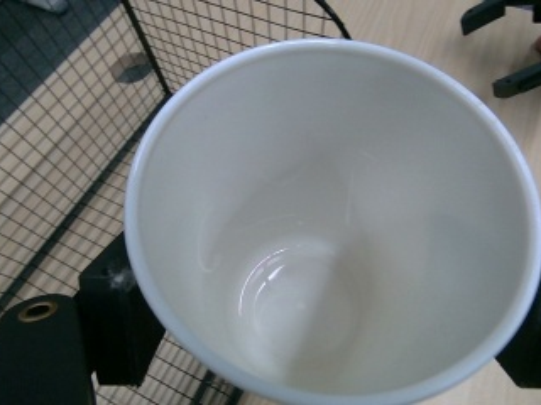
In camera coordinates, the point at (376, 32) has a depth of 16 inches.
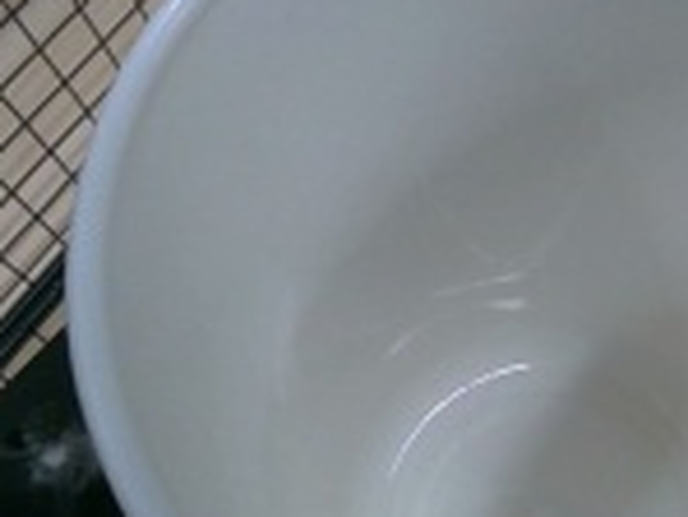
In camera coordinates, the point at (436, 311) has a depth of 4 inches.
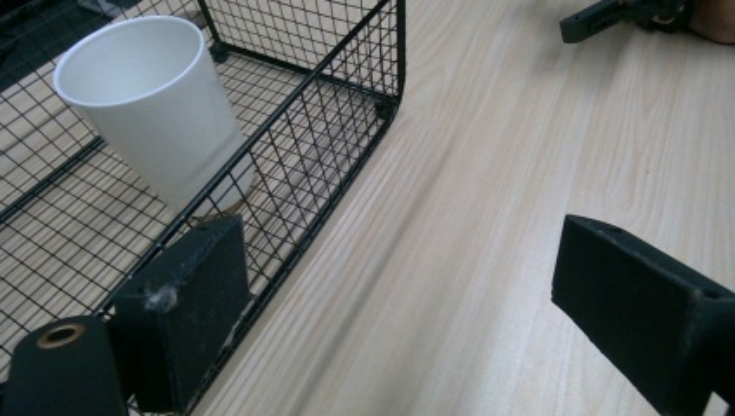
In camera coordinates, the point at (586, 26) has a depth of 12 inches.
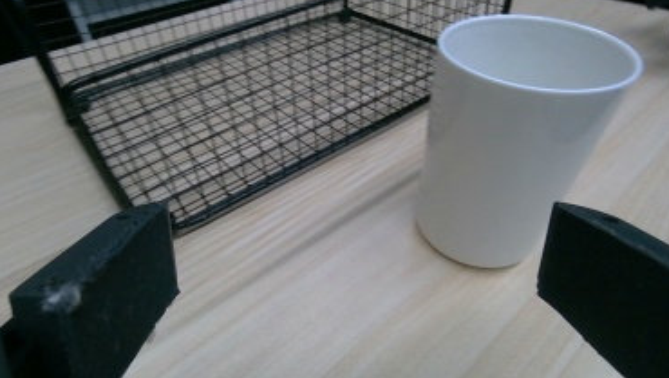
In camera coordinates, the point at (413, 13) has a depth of 19 inches.
